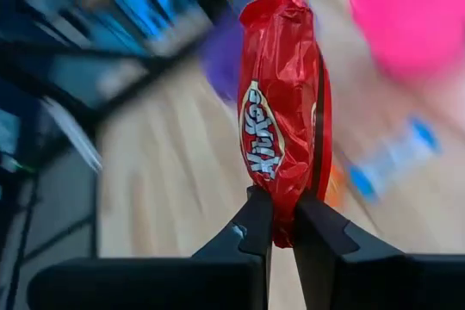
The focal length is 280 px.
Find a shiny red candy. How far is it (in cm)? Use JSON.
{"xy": [280, 121], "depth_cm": 9.0}
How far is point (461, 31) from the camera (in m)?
0.265
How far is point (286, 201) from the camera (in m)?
0.091
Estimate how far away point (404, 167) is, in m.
0.287
